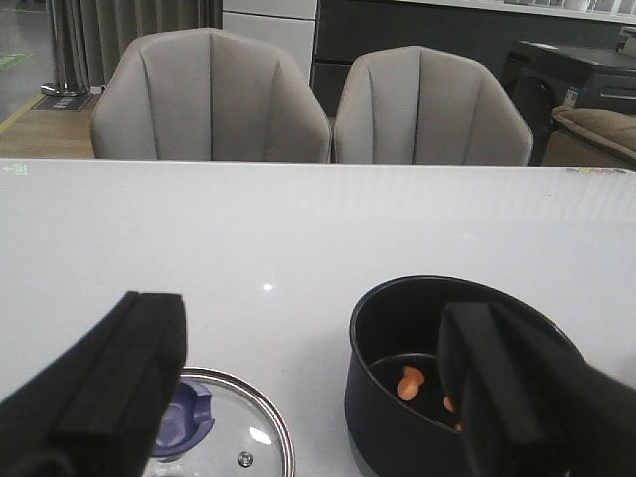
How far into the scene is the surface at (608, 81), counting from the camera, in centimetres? 182.0 centimetres
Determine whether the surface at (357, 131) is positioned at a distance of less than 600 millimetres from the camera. no
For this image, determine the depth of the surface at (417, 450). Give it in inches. 12.1 inches
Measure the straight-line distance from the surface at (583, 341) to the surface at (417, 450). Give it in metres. 0.295 metres
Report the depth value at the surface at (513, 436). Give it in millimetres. 74 millimetres
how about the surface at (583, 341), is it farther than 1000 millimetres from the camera no
